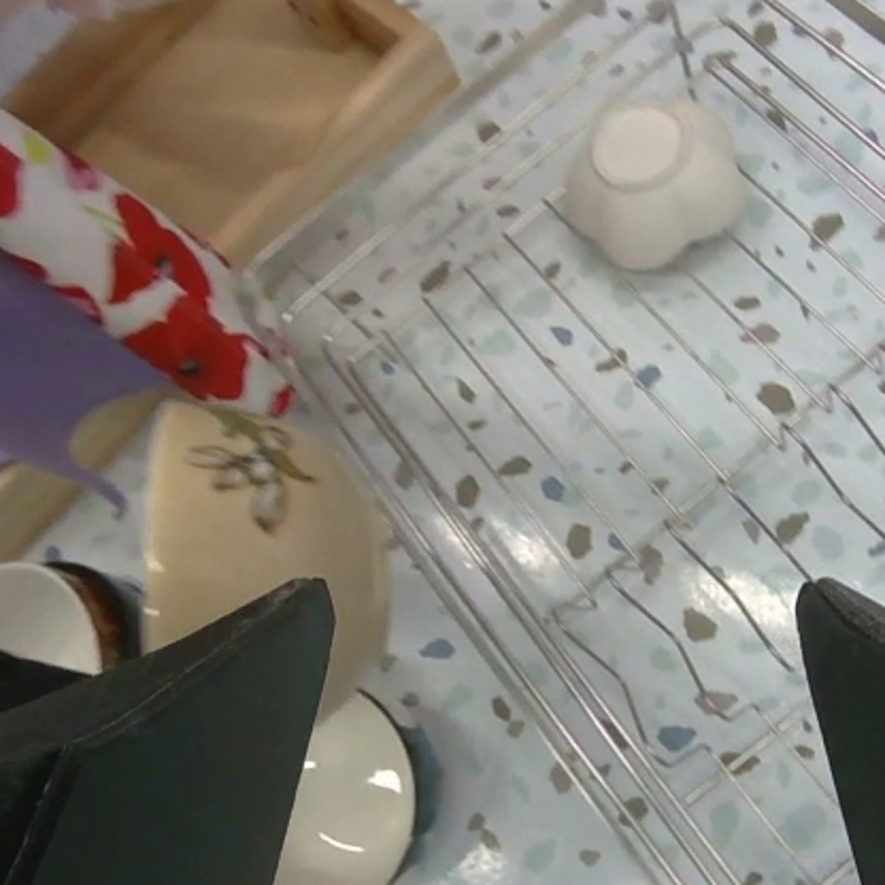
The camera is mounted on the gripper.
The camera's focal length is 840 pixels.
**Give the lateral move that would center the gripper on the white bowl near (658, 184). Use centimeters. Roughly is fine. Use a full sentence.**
For the fingers to line up with the white bowl near (658, 184), the hand should shift 5 cm right.

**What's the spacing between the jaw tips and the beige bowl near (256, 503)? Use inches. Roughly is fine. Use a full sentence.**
The distance from the fingertips to the beige bowl near (256, 503) is 5 in.

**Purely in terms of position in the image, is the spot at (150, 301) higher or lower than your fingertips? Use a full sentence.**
In the image, the spot at (150, 301) appears higher than the fingertips.

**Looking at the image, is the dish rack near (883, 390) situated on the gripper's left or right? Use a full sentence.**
Aligning the TCP with the dish rack near (883, 390) requires a shift to the right.

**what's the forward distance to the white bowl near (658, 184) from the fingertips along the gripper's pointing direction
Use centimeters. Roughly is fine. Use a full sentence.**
Along the gripper's pointing direction, the white bowl near (658, 184) lies ahead of the fingertips by 31 cm.

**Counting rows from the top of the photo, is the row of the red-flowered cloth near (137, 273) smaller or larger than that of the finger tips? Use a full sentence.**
The row number is smaller for the red-flowered cloth near (137, 273).

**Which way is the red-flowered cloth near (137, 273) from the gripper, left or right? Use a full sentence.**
To bring the tool in line with the red-flowered cloth near (137, 273), nudge it left.

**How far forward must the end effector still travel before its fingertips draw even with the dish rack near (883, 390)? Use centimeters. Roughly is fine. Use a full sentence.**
Only counting the approach direction, the dish rack near (883, 390) is forward of the fingertip plane by 24 cm.

